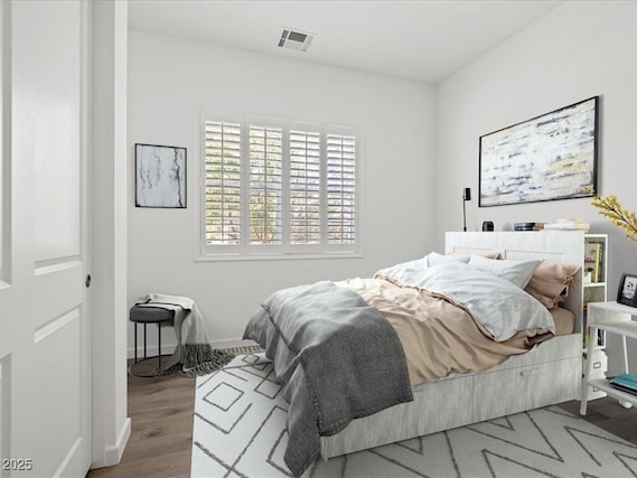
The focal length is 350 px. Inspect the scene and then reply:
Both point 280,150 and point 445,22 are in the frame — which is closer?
point 445,22

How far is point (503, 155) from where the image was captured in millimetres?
3545

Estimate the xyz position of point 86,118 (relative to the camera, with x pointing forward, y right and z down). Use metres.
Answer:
(1.69, -1.10, -0.57)

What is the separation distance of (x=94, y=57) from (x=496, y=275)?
275 centimetres

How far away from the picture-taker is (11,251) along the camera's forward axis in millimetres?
1045

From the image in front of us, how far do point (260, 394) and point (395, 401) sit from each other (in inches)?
46.0

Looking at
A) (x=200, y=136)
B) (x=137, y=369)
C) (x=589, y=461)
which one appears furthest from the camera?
(x=200, y=136)

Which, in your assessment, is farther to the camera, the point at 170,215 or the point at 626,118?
the point at 170,215

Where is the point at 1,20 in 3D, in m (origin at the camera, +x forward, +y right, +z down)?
(1.00, -0.89, -0.61)

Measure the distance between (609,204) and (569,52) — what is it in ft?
5.25

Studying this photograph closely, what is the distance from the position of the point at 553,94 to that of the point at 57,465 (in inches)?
163

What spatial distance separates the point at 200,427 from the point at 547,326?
2.22 meters

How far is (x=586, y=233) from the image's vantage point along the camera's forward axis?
8.39 feet

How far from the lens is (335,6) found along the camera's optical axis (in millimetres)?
3057

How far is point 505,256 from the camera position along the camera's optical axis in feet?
10.0

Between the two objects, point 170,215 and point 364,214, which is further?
point 364,214

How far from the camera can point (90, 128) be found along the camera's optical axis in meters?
1.73

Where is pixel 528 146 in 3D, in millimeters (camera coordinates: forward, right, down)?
(3263, 1997, -880)

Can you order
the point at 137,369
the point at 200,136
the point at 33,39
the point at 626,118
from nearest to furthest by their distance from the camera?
the point at 33,39, the point at 626,118, the point at 137,369, the point at 200,136

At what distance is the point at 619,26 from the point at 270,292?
12.4ft

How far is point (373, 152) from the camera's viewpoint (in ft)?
14.3

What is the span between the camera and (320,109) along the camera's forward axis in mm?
4106

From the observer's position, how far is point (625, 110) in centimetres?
251
